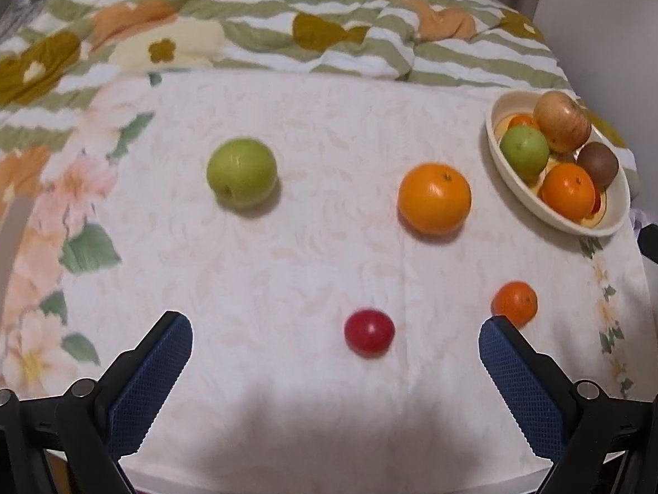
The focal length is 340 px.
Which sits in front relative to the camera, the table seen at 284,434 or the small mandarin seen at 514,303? table
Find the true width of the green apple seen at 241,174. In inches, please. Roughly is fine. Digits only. 2
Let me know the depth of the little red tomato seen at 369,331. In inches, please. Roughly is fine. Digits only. 8
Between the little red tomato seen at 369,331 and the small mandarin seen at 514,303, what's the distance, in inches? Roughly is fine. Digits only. 4
